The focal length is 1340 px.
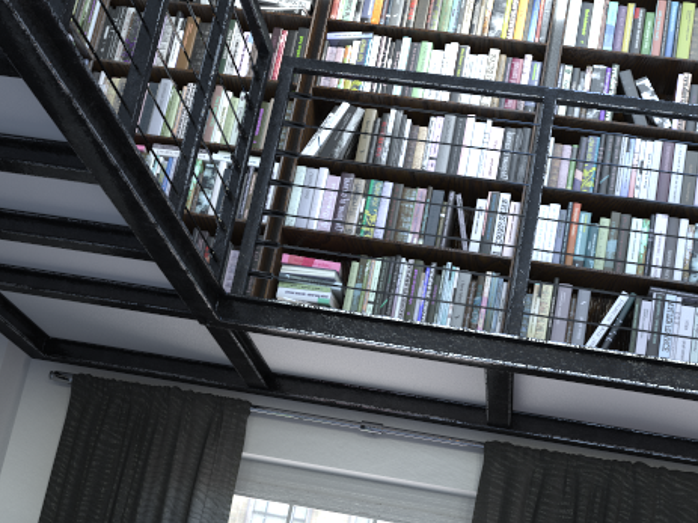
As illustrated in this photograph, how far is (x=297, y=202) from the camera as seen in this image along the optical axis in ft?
16.1

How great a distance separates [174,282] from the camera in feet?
12.3

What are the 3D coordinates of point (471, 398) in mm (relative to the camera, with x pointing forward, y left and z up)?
(4709, -431, -485)

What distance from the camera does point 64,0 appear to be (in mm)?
2637

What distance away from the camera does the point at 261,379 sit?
4.75 meters

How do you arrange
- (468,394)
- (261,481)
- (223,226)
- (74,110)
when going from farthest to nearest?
(261,481) > (468,394) > (223,226) > (74,110)

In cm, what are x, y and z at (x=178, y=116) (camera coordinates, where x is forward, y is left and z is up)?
(510, 65, 55)

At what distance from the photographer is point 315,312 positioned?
4.06m

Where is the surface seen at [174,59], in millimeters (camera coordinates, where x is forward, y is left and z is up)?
(5172, 674, 778)

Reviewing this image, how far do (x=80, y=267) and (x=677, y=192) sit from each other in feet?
6.98

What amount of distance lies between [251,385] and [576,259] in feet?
4.13

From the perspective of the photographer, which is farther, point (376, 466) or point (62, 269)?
point (376, 466)

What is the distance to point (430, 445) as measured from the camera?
4824 mm

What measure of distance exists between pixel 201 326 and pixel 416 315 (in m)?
0.78

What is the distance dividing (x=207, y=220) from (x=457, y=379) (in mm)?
1144

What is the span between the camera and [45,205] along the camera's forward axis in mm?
3578

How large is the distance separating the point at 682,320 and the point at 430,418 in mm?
946

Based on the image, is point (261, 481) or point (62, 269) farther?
point (261, 481)

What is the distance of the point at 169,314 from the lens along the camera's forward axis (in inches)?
163

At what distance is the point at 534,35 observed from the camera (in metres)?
5.05

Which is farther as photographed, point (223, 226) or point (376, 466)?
point (376, 466)

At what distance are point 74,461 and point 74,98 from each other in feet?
7.93

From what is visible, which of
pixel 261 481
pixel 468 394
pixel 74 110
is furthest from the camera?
pixel 261 481
